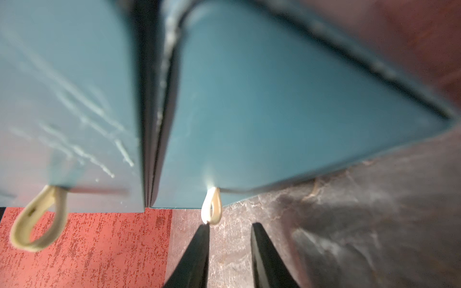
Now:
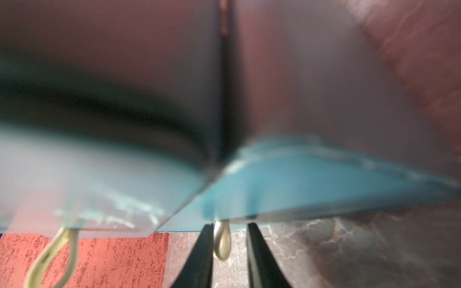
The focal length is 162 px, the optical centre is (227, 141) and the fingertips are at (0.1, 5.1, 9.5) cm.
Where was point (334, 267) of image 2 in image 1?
[313, 218]
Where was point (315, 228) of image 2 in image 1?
[297, 186]
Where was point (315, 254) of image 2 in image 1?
[297, 210]
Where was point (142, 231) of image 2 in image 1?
[132, 195]
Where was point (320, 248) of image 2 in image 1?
[302, 204]
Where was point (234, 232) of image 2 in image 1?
[228, 206]
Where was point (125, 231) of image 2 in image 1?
[114, 194]
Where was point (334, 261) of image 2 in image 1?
[313, 213]
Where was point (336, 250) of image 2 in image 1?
[315, 202]
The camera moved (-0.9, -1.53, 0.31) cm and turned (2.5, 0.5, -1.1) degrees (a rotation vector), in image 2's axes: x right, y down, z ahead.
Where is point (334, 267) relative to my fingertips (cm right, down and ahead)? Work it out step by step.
Same point in image 1: (313, 218)
Lens distortion: small
Without the rotation = (313, 218) rotated by (-2.5, -0.5, 1.1) degrees = (312, 228)
Disparity in y = 228 - 267 = -39 px
Pixels from centre = 228 - 141 = 87 px
Depth = (focal length * move down - pixels from centre * move ahead) / disparity = (162 * (-1.53) - 87 * 0.31) / (-39) = (-247.86 - 26.97) / (-39) = -274.83 / (-39) = 7.0 cm
Right of the camera ~ 4.7 cm
Down from the camera ~ 5.2 cm
From the fingertips = (right, down, depth) - fingertips = (4.7, 5.2, 7.0) - (0.1, 5.1, 9.5) = (4.6, 0.1, -2.5) cm
Between the fingers? maybe
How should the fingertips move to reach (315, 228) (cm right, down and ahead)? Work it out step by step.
Same point in image 1: (297, 186)
Lens distortion: small, but non-square pixels can throw off triangulation
Depth by eye ~ 8.8 cm
Right of the camera ~ 4.8 cm
Down from the camera ~ 4.4 cm
From the fingertips = (right, down, depth) - fingertips = (4.8, 4.4, 8.8) - (0.1, 5.1, 9.5) = (4.7, -0.7, -0.7) cm
Between the fingers? maybe
